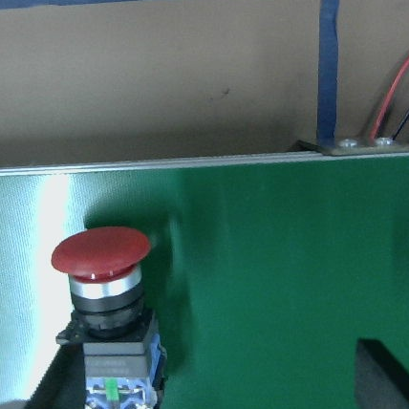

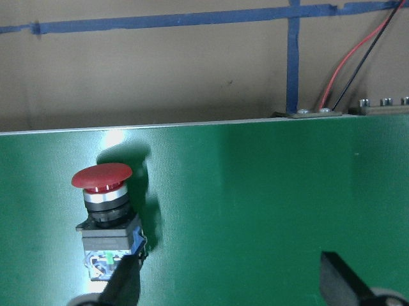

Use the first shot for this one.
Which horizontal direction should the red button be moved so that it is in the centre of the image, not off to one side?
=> right
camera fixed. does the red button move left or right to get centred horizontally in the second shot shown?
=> right
